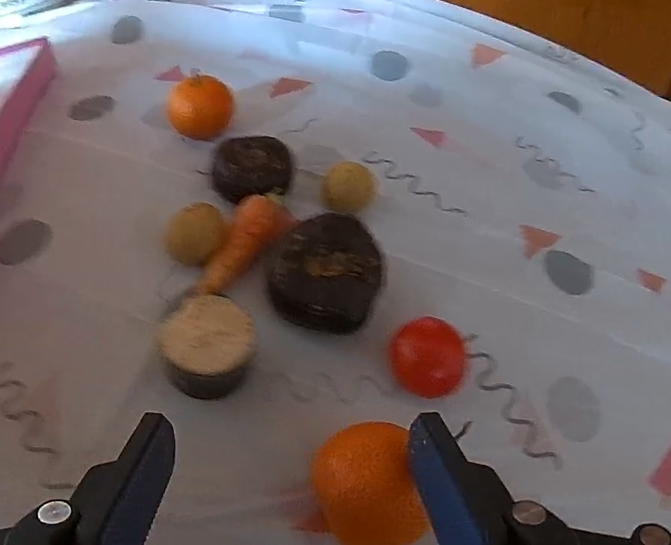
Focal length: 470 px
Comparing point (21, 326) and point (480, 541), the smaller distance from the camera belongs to point (480, 541).
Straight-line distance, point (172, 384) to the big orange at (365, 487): 8.2 cm.
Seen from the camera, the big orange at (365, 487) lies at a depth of 11.6 cm.
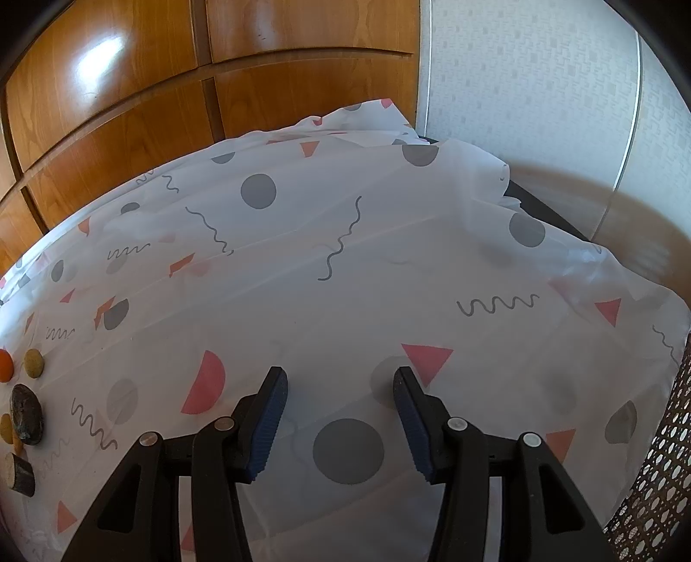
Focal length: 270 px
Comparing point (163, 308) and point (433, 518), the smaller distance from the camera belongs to point (433, 518).
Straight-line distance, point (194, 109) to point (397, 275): 39.2 cm.
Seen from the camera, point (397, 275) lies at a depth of 16.9 cm.
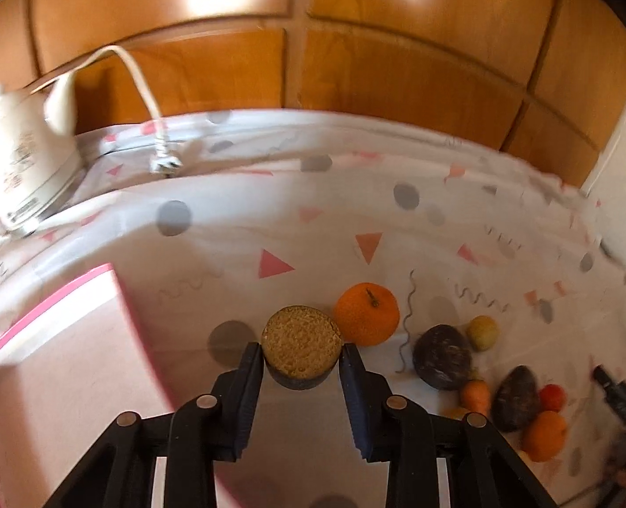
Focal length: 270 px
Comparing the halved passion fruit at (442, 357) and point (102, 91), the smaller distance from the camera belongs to the halved passion fruit at (442, 357).
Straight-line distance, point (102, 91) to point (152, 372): 38.1 cm.
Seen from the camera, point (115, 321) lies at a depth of 14.2 cm.
